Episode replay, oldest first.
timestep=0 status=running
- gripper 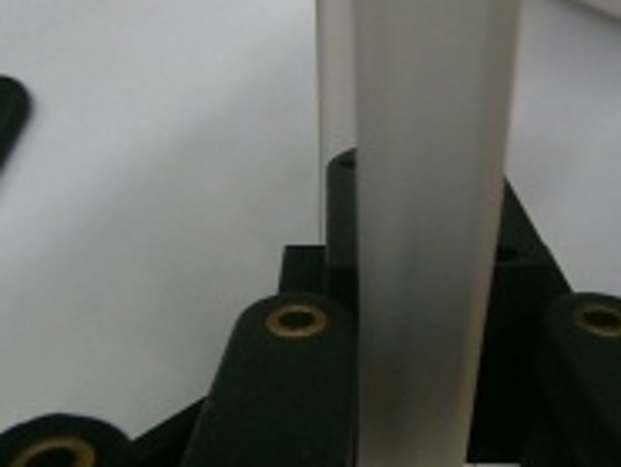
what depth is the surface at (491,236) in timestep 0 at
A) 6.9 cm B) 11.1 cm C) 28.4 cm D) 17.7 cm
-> A
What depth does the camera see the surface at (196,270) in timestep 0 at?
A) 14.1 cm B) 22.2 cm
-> B
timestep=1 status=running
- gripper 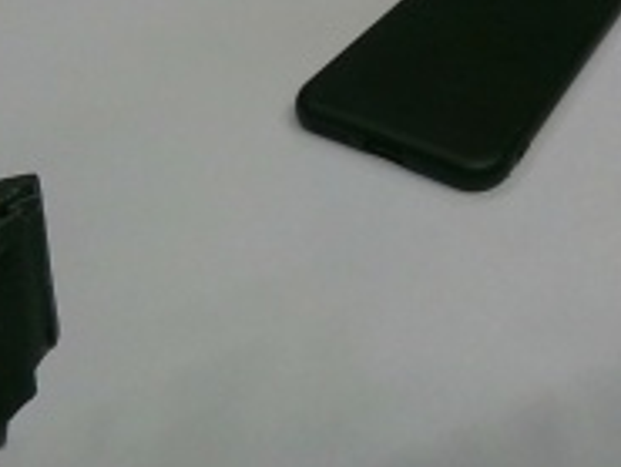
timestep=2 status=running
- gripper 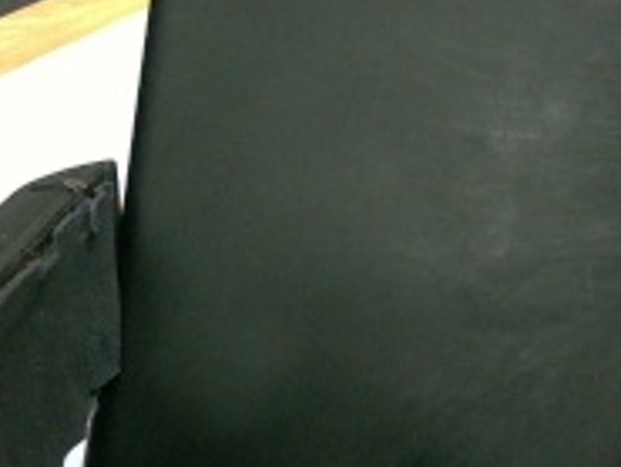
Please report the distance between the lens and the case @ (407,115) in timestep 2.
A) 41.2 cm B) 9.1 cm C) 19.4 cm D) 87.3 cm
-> B
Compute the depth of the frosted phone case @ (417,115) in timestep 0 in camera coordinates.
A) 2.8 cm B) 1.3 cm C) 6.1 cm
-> C
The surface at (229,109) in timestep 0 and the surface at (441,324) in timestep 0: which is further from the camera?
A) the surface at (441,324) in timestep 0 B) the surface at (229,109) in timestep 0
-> B
